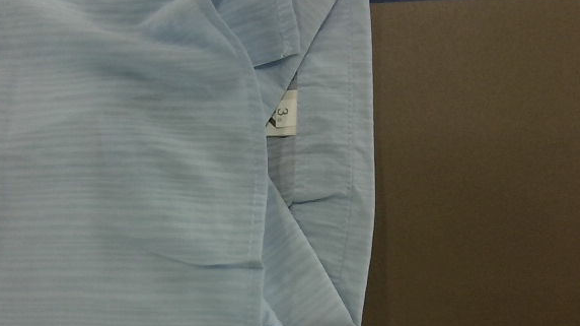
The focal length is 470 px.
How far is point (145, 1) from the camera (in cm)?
26.9
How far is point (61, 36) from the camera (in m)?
0.271
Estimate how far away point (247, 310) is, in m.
0.246
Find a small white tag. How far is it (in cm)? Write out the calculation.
Position in the image: (283, 123)
Opposite edges: (281, 99), (281, 135)
Size in pixels = 135 − 99 = 36 px
Physical size ≈ 2.0 cm
Depth = focal length × physical size ÷ size in pixels = 470 × 2.0 ÷ 36 = 26.1 cm
